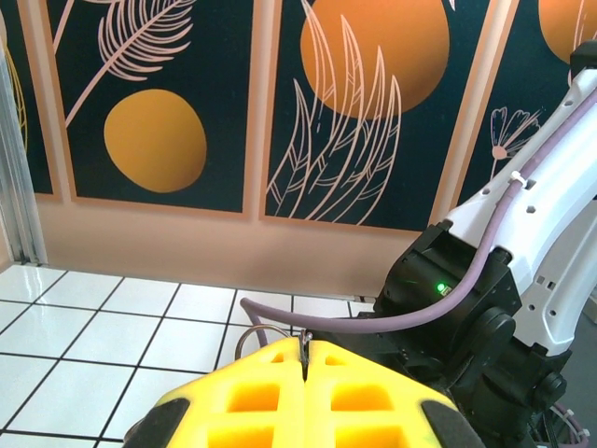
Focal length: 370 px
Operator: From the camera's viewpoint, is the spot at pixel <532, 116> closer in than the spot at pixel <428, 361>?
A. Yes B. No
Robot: B. No
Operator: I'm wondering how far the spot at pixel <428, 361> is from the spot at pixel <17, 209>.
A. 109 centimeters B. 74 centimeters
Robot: B. 74 centimeters
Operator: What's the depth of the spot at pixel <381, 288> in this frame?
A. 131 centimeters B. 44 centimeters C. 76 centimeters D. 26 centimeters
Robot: C. 76 centimeters
